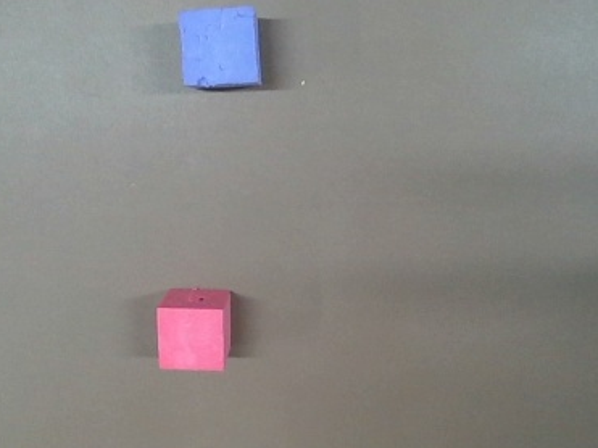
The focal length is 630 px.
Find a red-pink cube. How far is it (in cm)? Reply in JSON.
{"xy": [192, 313], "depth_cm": 55.9}
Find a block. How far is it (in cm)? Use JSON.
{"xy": [218, 34], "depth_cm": 50.2}
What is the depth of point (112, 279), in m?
0.614
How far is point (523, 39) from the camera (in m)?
0.548
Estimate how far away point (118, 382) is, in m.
0.640
